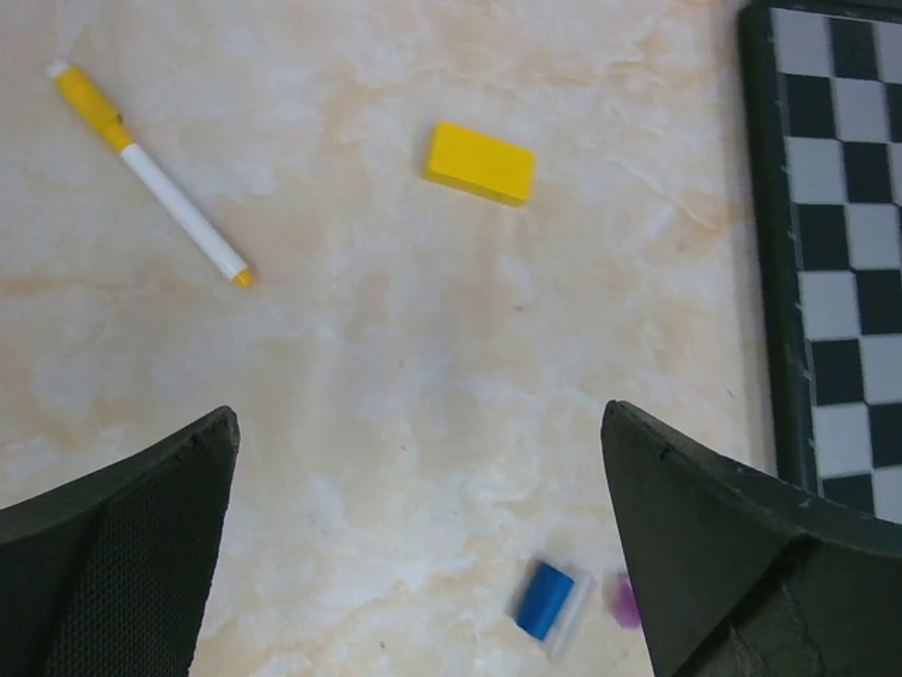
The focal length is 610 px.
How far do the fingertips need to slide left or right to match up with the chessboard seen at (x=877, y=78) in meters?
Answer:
0.257 meters right, approximately.
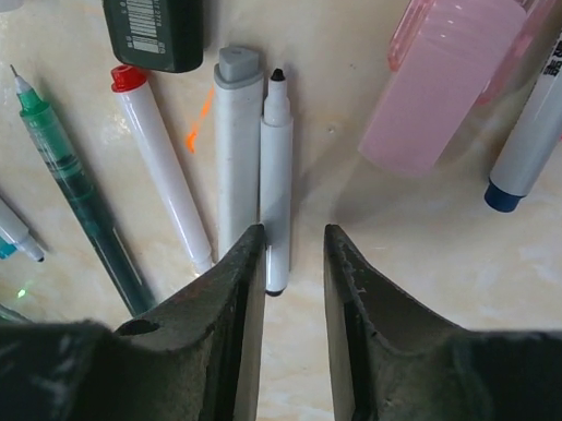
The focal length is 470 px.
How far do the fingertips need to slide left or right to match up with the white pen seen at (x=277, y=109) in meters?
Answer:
0.004 meters left, approximately.
